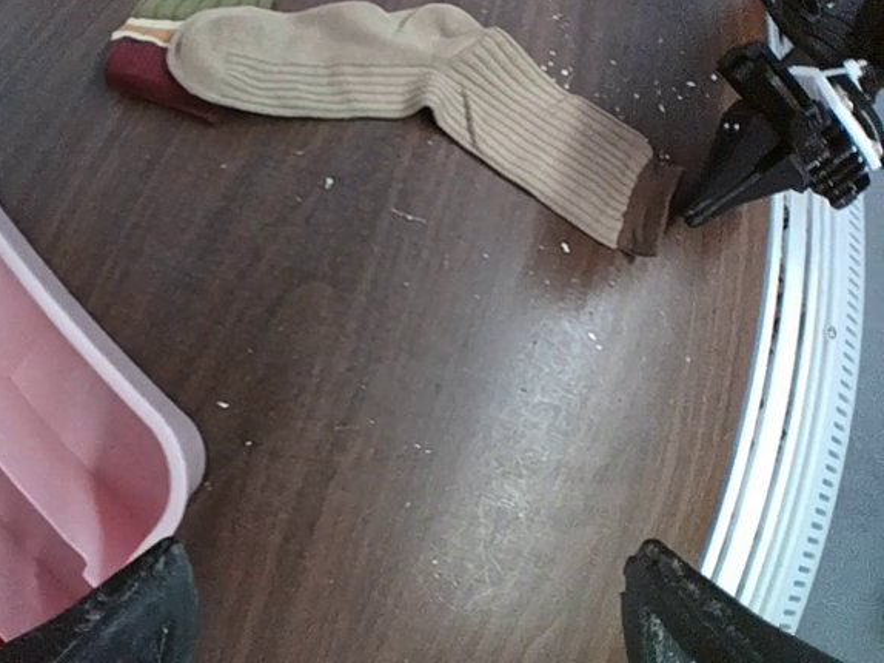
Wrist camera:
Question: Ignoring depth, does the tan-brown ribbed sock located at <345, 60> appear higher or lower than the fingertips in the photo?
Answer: In the photo, the tan-brown ribbed sock located at <345, 60> appears higher than the fingertips.

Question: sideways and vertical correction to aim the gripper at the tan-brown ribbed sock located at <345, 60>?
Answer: 3.6 cm left and 10.3 cm up in the gripper's own frame.

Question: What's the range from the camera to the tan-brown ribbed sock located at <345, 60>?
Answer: 26.6 cm from the camera.

